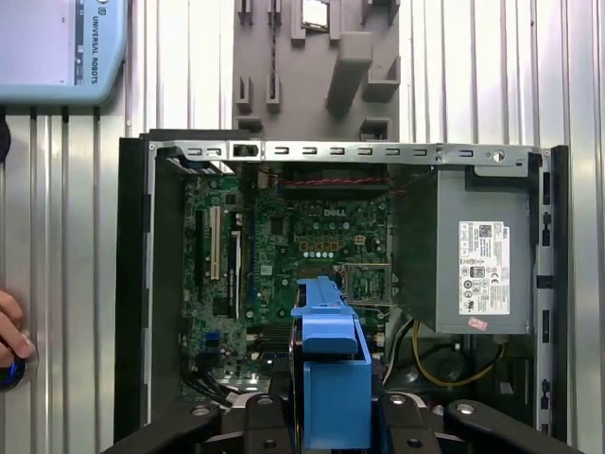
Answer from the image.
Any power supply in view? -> Yes.
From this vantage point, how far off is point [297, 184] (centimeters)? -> 31.1cm.
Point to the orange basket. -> I don't see any orange basket in this image.
